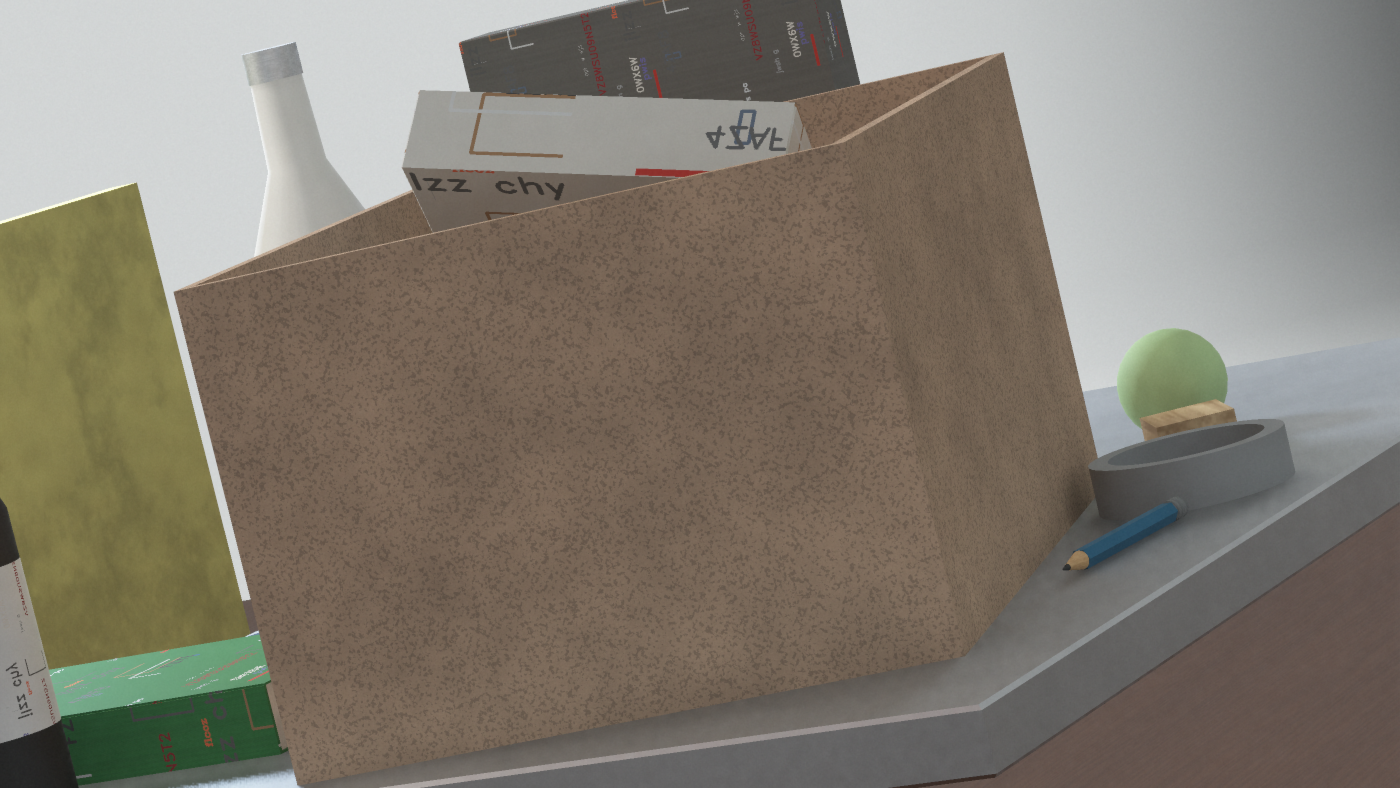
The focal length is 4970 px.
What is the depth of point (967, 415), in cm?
217.4
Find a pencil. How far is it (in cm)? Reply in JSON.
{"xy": [1127, 534], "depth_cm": 224.5}
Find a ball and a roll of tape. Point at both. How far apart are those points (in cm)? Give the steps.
Ball: at (1169, 373), depth ≈ 252.9 cm
Roll of tape: at (1192, 468), depth ≈ 231.2 cm
Offset across the image ≈ 4.6 cm
Depth offset = 252.9 - 231.2 = 21.7 cm
Total distance = √(offset across the image² + depth offset²) = √(4.6² + 21.7²) = 22.2 cm
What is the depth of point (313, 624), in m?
2.133
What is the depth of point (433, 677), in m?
2.125
